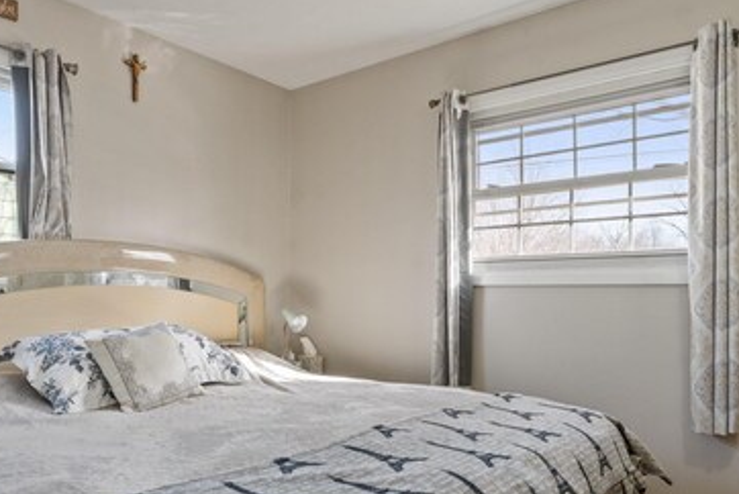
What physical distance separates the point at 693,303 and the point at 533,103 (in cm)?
125

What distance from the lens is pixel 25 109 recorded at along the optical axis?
2.70 m

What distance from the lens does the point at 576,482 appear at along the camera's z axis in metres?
1.80

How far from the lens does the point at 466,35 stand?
3.52m

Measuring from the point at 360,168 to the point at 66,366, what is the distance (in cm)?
221

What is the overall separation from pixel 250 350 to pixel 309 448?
1.73m

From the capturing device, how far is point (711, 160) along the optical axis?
2.71 meters

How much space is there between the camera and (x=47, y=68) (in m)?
2.74

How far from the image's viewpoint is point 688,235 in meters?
2.77

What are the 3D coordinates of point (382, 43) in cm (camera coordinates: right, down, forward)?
(5, -114, 360)

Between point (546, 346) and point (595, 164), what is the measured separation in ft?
3.05

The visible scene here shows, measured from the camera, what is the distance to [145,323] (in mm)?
3021

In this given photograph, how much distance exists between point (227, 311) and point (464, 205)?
4.84 ft

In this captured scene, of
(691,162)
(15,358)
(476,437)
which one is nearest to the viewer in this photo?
(476,437)

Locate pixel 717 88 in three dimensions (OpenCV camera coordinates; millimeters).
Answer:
(1388, -627, 2729)

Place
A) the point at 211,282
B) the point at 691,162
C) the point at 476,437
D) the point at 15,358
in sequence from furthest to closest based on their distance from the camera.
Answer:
the point at 211,282 → the point at 691,162 → the point at 15,358 → the point at 476,437

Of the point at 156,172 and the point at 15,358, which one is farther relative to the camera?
the point at 156,172

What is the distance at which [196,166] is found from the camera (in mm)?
3555

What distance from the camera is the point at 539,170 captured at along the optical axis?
336 centimetres

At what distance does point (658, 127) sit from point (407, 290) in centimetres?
148

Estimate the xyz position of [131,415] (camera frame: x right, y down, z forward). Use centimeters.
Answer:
(-88, 62, 210)

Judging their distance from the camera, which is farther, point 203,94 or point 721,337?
point 203,94

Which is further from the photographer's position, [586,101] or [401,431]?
[586,101]
